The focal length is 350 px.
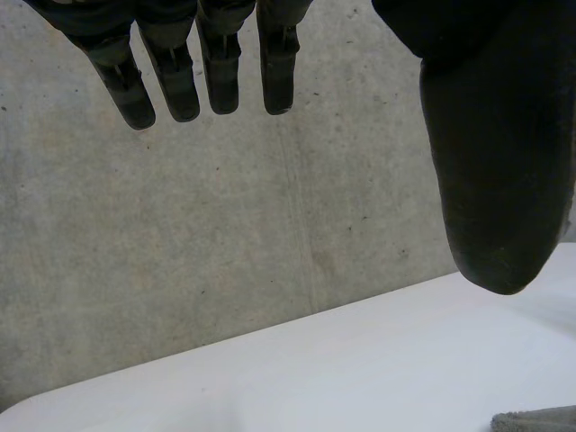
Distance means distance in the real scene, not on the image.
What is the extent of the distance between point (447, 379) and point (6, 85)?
78.2 centimetres

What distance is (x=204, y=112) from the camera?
0.632 m

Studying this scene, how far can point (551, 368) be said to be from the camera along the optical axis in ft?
1.453

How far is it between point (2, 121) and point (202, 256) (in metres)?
0.384

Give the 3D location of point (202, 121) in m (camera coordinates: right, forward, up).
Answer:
(-0.154, 0.634, 0.176)

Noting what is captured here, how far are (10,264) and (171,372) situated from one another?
31.9cm

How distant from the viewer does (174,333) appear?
65.0cm

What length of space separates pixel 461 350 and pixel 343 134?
1.420 ft

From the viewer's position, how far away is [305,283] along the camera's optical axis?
2.320 feet

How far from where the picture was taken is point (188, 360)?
0.619 m

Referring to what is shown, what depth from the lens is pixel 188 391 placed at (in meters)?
0.527

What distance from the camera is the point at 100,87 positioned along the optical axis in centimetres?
58.7

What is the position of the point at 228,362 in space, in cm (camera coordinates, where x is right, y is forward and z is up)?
(-10.2, 58.9, -24.0)

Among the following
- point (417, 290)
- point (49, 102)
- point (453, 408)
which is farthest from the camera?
point (417, 290)

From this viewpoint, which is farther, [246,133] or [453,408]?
[246,133]

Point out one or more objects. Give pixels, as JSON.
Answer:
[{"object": "towel", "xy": [540, 419]}]

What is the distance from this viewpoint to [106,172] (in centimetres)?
60.0
